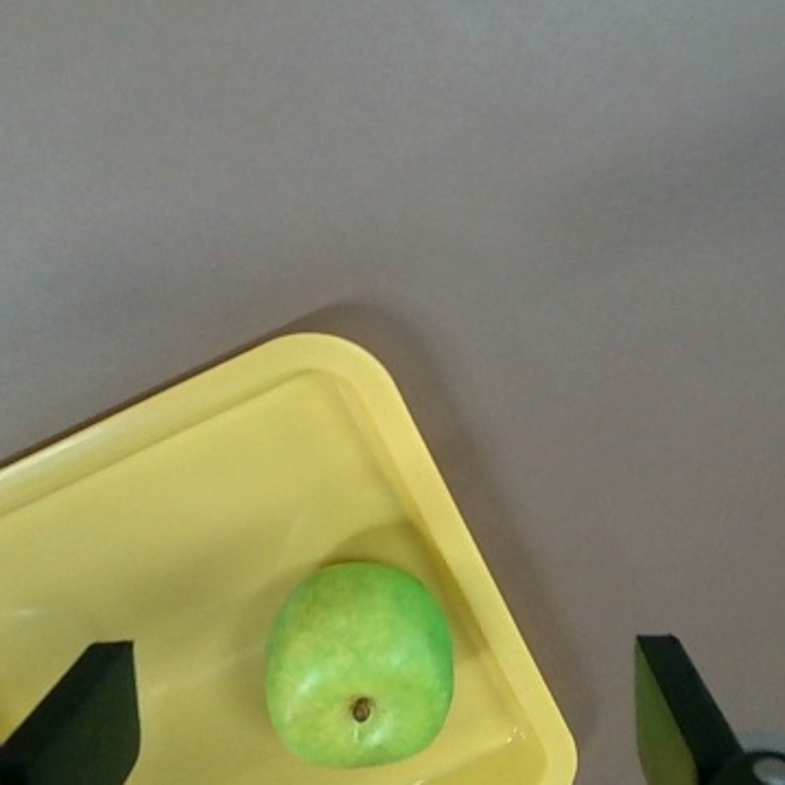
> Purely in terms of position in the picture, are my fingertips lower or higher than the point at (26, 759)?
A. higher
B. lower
A.
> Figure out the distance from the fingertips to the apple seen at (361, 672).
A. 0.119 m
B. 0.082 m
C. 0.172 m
C.
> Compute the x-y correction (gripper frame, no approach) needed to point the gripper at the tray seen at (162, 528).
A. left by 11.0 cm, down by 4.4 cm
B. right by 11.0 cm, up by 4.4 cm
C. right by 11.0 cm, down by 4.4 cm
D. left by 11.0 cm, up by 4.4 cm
A.
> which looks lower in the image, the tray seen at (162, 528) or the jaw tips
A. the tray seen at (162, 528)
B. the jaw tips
B.
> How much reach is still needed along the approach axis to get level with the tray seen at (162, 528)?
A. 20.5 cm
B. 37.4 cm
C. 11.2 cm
A.
